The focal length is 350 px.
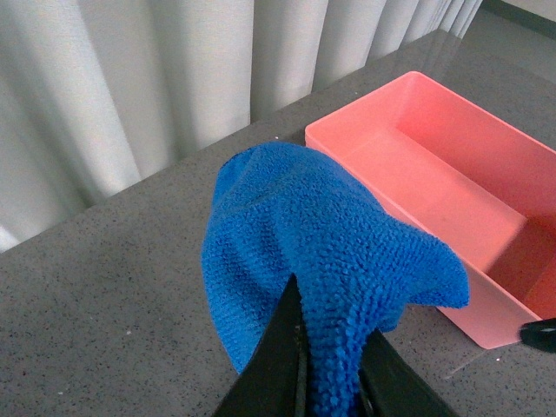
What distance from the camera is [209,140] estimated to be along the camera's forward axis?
558 millimetres

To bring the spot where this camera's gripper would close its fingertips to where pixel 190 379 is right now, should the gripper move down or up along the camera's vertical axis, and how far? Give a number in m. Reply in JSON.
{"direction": "down", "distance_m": 0.141}

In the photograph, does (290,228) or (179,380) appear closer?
(290,228)

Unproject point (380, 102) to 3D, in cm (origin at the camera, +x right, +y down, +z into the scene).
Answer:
(14.9, -16.3, 50.2)

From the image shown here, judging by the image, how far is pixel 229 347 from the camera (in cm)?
12.0

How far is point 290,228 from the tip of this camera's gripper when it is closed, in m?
0.018

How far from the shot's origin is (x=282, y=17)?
488mm

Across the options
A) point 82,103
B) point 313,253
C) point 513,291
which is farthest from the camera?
point 513,291

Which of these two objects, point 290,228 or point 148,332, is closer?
point 290,228

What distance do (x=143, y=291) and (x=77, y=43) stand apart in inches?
10.10

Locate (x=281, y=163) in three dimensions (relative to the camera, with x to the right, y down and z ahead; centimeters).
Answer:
(0.1, -2.2, 15.3)

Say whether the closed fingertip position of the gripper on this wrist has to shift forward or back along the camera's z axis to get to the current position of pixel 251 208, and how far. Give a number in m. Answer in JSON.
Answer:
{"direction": "forward", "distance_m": 0.023}

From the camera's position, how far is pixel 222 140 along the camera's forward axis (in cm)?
55.7

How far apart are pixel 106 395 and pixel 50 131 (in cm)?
29.2

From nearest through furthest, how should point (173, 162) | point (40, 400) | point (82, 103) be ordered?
point (40, 400) < point (82, 103) < point (173, 162)

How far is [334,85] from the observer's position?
674mm

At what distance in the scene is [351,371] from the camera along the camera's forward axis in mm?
65

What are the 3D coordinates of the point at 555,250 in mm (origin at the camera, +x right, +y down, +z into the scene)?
(372, 49, 460)

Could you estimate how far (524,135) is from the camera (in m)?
0.439

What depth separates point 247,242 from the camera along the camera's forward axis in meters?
0.121

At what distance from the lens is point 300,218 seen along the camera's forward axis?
0.333 ft

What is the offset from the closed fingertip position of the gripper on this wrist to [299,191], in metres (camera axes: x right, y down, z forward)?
(-0.002, -0.029, 0.014)

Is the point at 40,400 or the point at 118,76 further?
the point at 118,76

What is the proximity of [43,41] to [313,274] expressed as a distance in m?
0.356

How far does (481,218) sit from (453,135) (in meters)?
0.129

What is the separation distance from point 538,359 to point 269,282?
16.32 inches

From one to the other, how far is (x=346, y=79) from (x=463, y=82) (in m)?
0.257
